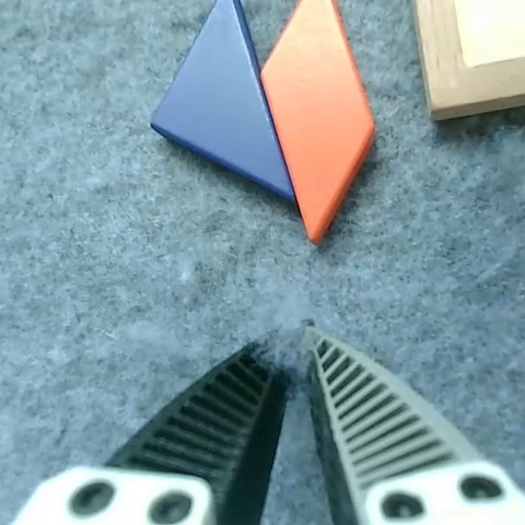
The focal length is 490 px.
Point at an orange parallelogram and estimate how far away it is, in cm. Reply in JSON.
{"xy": [315, 93], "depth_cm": 13.2}
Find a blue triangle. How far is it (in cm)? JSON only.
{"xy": [213, 112], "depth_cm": 13.7}
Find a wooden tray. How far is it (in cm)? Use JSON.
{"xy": [493, 54], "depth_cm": 12.7}
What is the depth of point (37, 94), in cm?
15.7
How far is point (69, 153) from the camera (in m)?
0.153
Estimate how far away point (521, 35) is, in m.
0.126
